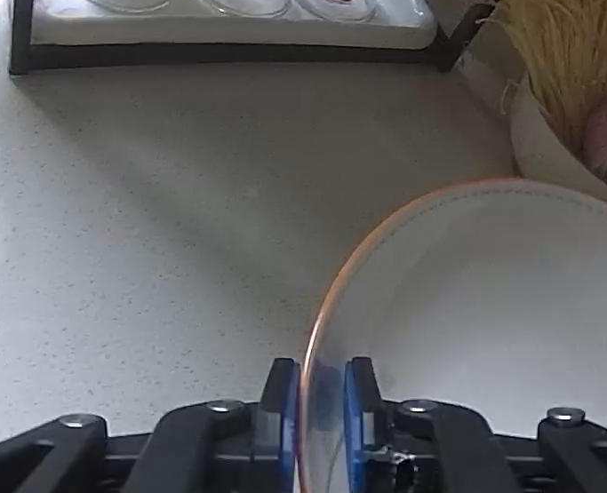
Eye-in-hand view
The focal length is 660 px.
Prompt: Check whether the spot at (249, 430) lies at a greater depth than the spot at (588, 344).
Response: No.

Prompt: Check whether the spot at (507, 218) lies at a greater depth than the spot at (512, 13).
Response: No.

Prompt: Check whether the spot at (99, 473) lies at a greater depth than the spot at (63, 404).
Response: No.

